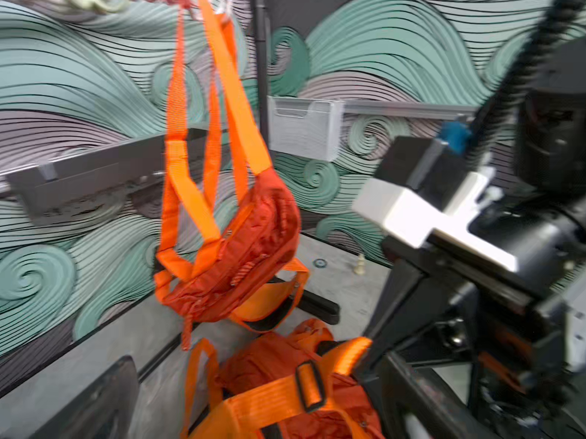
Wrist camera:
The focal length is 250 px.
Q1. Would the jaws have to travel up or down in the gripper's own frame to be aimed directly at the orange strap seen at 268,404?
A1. To aim directly at the orange strap seen at 268,404, the end effector must shift, in its own frame, down.

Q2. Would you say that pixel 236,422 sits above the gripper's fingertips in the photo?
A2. No.

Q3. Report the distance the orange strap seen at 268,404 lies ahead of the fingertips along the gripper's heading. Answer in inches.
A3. The along-axis distance from the fingertips to the orange strap seen at 268,404 works out to 2.4 inches.

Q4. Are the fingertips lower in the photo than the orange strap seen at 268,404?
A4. No.

